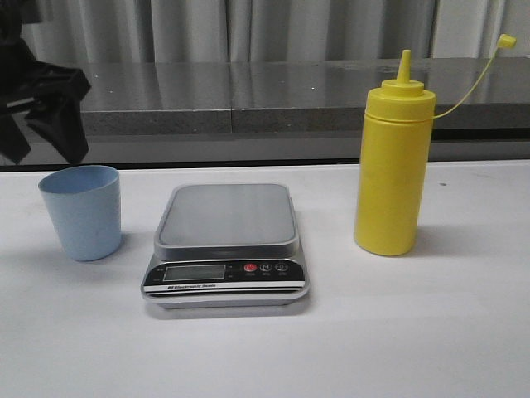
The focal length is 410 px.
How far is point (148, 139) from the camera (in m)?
0.653
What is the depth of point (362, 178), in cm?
41.1
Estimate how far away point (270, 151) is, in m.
0.677
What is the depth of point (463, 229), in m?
0.475
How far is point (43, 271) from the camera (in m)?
0.407
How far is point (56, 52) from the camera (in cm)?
120.8
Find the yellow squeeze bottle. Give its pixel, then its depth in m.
(400, 114), 0.369 m
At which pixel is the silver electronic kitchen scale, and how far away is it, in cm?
(215, 241), 39.3 cm
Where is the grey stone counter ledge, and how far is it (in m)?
(470, 95), 1.220 m
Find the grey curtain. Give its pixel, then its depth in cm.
(104, 31), 120.2 cm
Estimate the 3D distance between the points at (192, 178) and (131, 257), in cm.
22.2
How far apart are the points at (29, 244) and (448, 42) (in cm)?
120.0
